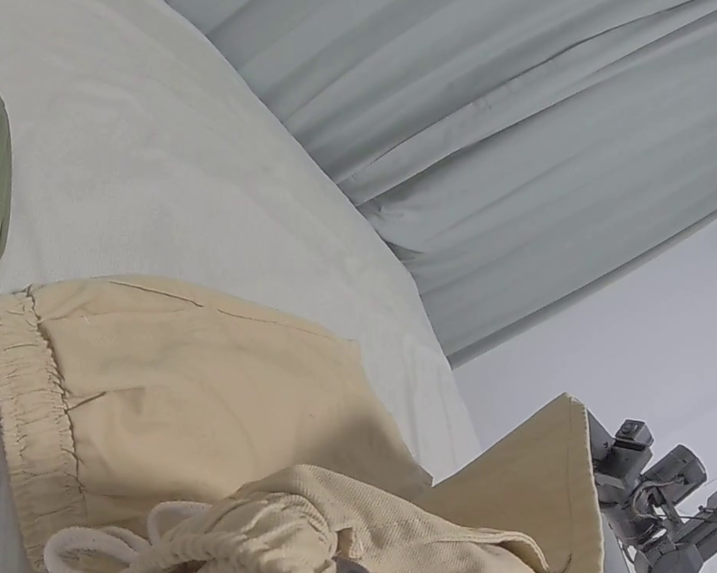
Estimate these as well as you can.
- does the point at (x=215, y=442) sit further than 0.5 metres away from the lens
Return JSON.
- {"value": false}
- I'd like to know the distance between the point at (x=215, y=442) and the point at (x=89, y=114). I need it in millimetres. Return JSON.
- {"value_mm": 308}
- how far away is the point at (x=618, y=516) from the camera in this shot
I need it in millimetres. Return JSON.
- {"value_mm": 360}
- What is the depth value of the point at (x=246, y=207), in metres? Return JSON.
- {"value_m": 0.509}
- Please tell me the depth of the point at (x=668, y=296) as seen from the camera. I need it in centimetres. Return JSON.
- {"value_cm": 194.6}
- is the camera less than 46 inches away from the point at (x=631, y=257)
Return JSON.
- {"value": false}
